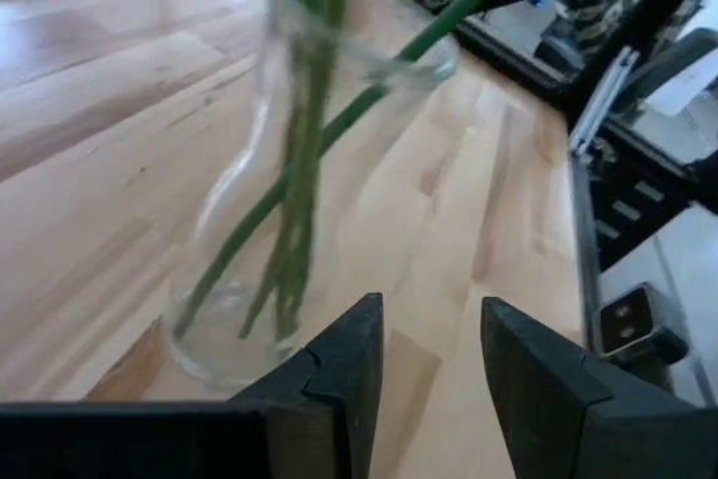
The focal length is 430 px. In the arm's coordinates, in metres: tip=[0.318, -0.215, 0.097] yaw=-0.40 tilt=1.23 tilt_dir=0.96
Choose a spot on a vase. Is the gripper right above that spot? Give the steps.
Vase: at (229, 346)
Going straight down, the gripper lands at: (303, 450)
Error right in the picture ≈ -0.040 m
Error up in the picture ≈ 0.030 m
Picture right, in the arm's axes = (cos(yaw), sin(yaw)) = (cos(-0.40), sin(-0.40)) = (0.921, -0.389)
Picture up, in the arm's axes = (-sin(yaw), cos(yaw)) = (0.389, 0.921)
Move = error right × picture right + error up × picture up = -0.040 × (0.921, -0.389) + 0.030 × (0.389, 0.921) = (-0.025, 0.043) m
Target = tip + move = (0.318, -0.215) + (-0.025, 0.043) = (0.293, -0.172) m
Length of the move = √((-0.025)² + 0.043²) = 0.050 m
Lined up (within 0.02 m)? 0.050 ≥ 0.02, so no
